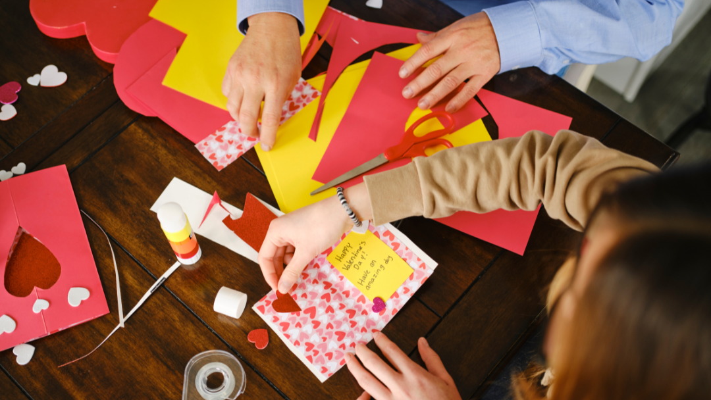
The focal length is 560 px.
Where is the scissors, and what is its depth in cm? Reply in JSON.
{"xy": [401, 149], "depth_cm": 59.7}
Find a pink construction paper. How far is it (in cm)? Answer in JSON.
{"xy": [378, 122], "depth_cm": 62.7}
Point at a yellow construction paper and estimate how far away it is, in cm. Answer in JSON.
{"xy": [310, 153], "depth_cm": 61.1}
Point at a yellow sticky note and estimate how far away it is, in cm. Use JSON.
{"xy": [370, 265], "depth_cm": 56.2}
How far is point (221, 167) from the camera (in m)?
0.59
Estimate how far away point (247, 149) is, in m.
0.61
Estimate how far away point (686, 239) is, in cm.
35.3
